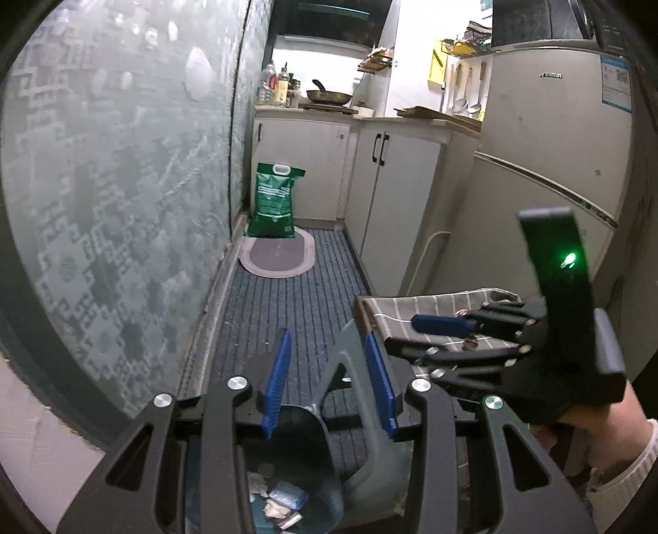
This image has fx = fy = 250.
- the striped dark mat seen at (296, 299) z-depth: 101.6 cm
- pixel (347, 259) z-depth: 133.4 cm
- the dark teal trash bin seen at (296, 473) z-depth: 44.5 cm
